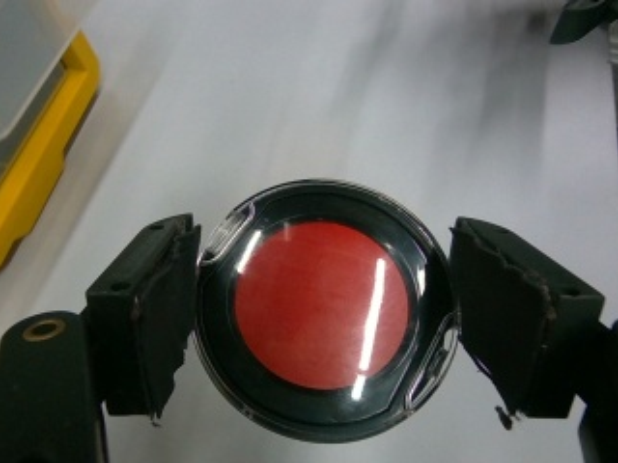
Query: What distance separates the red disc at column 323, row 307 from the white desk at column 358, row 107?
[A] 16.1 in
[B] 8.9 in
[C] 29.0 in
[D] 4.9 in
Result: B
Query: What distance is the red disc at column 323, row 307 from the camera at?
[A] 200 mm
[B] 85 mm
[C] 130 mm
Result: B
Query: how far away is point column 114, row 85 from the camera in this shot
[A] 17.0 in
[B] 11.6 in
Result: B
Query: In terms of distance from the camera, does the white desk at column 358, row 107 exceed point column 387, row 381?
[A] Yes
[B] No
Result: A
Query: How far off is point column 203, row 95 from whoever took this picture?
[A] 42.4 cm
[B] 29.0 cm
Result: B
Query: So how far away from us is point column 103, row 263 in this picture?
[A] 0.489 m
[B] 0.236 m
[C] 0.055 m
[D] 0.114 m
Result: B
